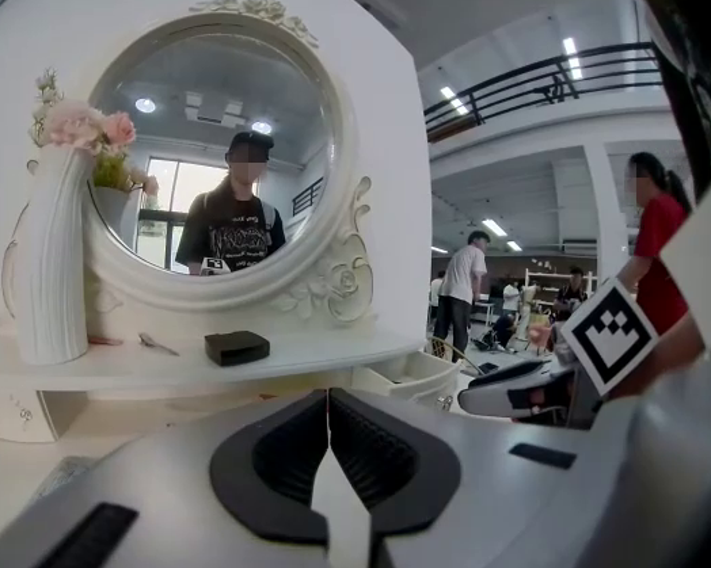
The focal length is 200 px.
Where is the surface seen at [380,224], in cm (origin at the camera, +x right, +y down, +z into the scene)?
(6.0, -13.9, 47.2)

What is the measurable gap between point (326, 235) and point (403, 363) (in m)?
0.28

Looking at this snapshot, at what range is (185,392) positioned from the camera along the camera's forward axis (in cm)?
21.4

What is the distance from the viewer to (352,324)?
41.2 cm

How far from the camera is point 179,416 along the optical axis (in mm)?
172

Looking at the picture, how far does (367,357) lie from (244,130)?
438 millimetres

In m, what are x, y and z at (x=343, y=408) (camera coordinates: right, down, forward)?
(-0.004, 0.058, 0.085)

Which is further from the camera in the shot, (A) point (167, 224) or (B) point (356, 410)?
(A) point (167, 224)

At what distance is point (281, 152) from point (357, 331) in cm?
38.2

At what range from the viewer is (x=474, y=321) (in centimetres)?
563.6

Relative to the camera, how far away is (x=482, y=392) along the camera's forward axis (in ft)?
0.57

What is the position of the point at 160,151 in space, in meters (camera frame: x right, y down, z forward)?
(-0.299, -0.221, 0.208)

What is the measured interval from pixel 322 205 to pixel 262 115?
8.70 inches

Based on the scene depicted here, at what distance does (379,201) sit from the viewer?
46.6 cm

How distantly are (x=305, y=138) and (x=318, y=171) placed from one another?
7.7 cm

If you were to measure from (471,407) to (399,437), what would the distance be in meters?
0.17

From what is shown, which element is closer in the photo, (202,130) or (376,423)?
(376,423)

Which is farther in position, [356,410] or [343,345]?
[343,345]

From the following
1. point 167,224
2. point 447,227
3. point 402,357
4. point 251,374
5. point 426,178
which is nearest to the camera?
point 251,374

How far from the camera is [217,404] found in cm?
22.0

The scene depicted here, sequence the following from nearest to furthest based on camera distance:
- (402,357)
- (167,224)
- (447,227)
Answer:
1. (167,224)
2. (402,357)
3. (447,227)

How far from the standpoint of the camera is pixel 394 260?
514 millimetres

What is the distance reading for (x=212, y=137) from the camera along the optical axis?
0.26m
